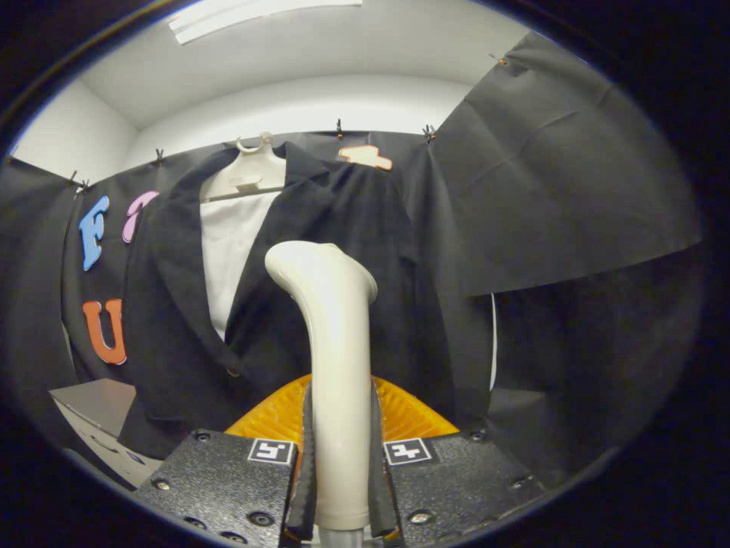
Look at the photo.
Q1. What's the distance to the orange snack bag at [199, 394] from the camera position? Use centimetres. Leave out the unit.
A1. No orange snack bag in this image.

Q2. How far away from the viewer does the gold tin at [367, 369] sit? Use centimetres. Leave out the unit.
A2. Not in frame.

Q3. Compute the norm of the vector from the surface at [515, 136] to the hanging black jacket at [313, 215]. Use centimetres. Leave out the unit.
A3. 60.1

